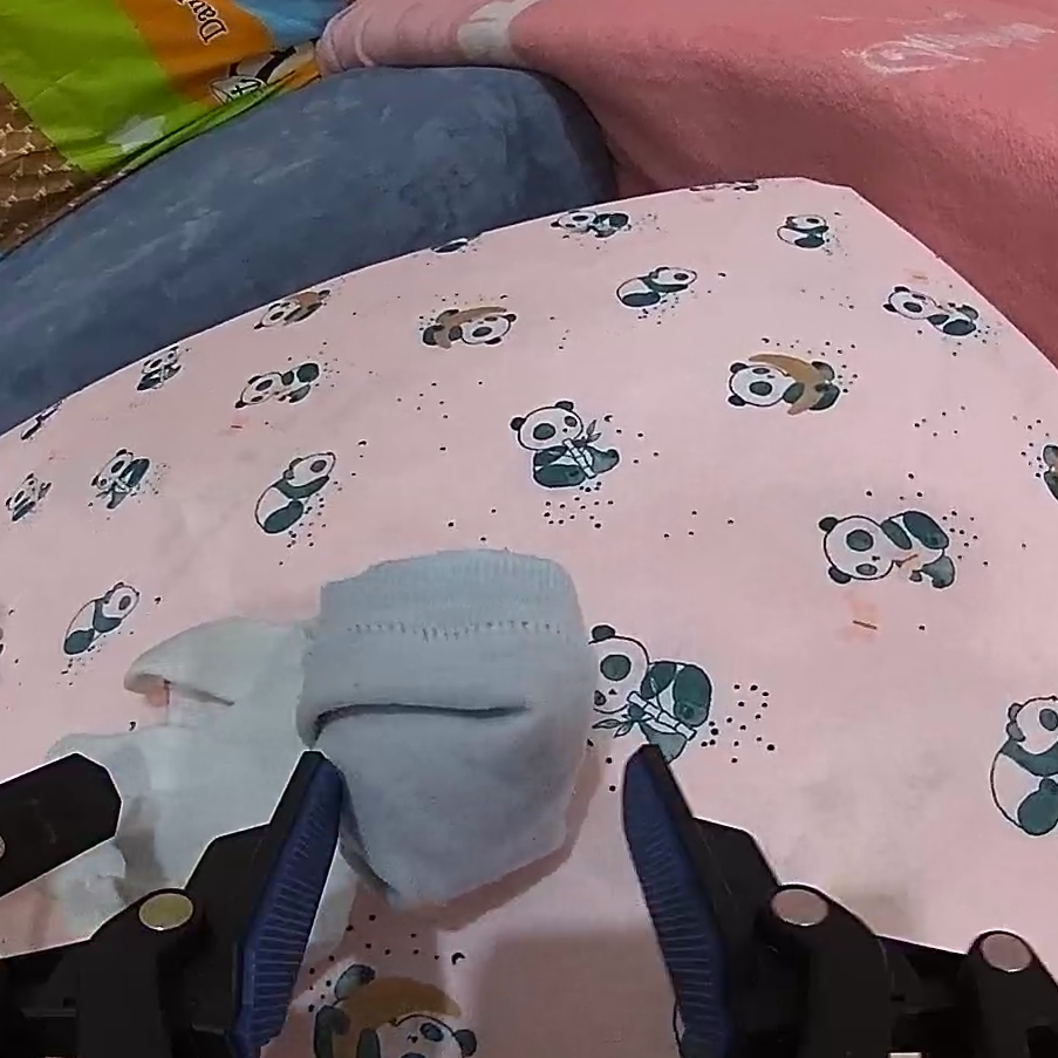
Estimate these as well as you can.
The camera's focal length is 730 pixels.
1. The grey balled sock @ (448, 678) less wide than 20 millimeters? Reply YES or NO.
NO
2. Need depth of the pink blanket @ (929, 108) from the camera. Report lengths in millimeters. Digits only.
247
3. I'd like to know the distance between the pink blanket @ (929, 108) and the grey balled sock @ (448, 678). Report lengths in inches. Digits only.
14
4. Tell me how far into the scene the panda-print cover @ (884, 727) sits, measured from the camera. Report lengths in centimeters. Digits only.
14
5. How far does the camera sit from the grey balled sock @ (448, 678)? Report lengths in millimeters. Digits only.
115
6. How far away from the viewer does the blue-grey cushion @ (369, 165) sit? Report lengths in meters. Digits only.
0.48
